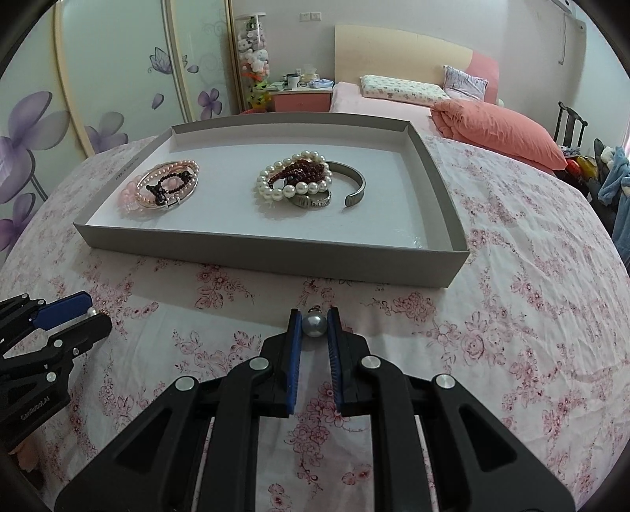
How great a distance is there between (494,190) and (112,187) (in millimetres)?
427

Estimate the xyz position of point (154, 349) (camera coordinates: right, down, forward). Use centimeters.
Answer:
(-9.5, 5.6, 11.4)

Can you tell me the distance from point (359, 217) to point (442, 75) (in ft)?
7.075

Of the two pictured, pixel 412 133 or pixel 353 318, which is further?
pixel 412 133

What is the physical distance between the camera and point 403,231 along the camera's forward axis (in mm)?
168

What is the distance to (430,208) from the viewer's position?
0.171m

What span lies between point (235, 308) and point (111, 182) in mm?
220

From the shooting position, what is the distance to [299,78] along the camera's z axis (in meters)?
1.553

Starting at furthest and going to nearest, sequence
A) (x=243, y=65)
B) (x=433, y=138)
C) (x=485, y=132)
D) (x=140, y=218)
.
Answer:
(x=243, y=65), (x=485, y=132), (x=433, y=138), (x=140, y=218)

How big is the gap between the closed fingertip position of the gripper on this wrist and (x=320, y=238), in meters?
0.060

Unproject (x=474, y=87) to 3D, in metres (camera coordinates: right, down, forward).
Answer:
(1.304, -1.377, 1.296)

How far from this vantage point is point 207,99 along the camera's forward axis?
137.1cm

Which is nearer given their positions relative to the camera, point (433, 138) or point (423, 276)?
point (423, 276)

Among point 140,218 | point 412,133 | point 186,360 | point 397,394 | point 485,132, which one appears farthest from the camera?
point 485,132

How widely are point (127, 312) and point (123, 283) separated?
2.9cm

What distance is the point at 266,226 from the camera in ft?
0.571

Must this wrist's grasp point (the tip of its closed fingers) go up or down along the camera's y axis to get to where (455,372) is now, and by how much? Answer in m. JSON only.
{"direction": "down", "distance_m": 0.027}

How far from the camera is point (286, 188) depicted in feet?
0.575

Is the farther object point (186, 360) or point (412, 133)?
point (412, 133)

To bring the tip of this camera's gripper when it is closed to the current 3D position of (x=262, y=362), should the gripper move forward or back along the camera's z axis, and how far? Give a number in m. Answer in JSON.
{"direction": "back", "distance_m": 0.056}

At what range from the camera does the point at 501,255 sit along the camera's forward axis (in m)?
0.153

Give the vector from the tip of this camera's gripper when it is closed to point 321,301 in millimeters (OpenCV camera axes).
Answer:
(2, -10, 6)

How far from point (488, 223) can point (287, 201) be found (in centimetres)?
17.9

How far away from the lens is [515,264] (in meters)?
0.146

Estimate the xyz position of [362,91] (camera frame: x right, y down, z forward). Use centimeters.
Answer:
(34.5, -118.6, 144.9)

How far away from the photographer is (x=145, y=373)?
0.104 metres

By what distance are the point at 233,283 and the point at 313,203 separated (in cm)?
8.4
